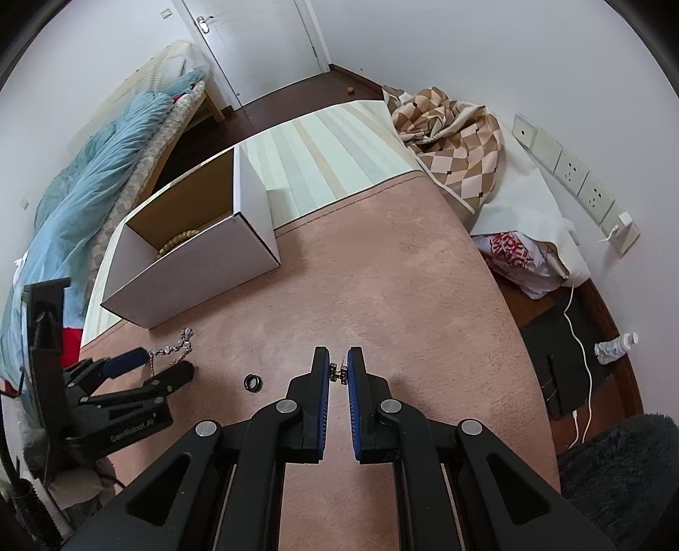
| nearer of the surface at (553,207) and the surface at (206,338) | The surface at (206,338) |
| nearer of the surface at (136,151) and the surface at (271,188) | The surface at (271,188) |
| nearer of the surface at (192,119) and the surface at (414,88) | The surface at (414,88) |
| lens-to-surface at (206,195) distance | 0.26 m |
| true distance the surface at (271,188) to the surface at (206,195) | 0.08 m |
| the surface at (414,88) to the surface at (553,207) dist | 0.86 m |
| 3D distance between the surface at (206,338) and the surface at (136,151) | 0.86 m |
